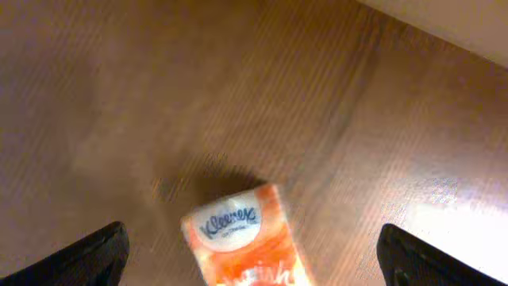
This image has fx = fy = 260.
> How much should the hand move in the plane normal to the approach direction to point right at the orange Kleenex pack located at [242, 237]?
0.006 meters left / 0.046 meters down
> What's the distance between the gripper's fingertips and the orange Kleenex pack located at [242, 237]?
0.065 meters
